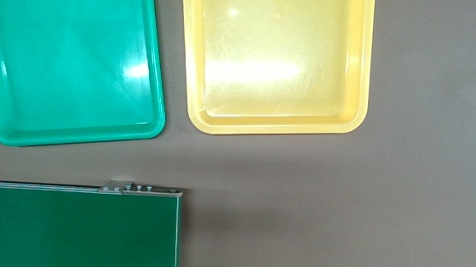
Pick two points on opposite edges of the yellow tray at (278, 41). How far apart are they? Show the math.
Actual size ~ 26.5 cm
Edge pixels: (186, 53), (369, 53)
Size in pixels = 369 - 186 = 183 px
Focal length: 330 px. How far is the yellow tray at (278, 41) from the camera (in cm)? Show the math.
Depth = focal length * actual size / size in pixels = 330 * 26.5 / 183 = 47.8 cm
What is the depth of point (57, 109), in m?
0.492
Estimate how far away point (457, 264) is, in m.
0.576
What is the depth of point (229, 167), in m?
0.522
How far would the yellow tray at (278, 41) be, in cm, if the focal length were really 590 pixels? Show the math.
Depth = focal length * actual size / size in pixels = 590 * 26.5 / 183 = 85.4 cm
